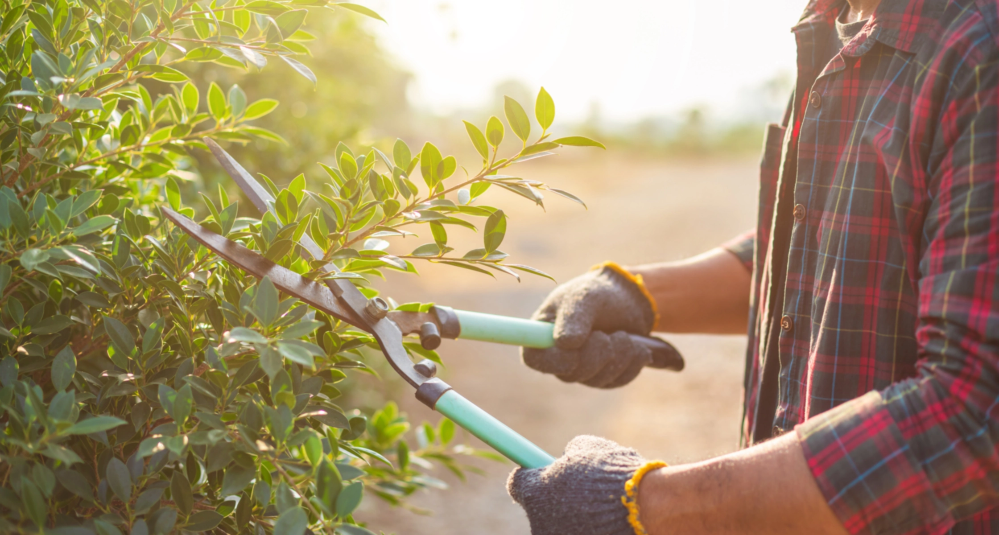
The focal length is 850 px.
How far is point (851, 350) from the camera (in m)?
0.645
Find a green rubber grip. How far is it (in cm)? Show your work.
Location: (543, 335)
Edges: (446, 314), (681, 357)
Apparent span = sqrt((681 - 446)^2 + (357 - 314)^2) = 239 px
Real span: about 23.2 cm
Distance = focal length * real span / apparent span = 850 * 23.2 / 239 = 82.5 cm
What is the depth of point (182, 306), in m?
0.560
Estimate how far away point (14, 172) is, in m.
0.582
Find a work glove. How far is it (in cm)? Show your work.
Location: (596, 328)
Edges: (555, 375), (639, 277)
Apparent span = sqrt((639 - 555)^2 + (375 - 277)^2) = 129 px
Real span: about 13.6 cm
Distance = focal length * real span / apparent span = 850 * 13.6 / 129 = 89.6 cm
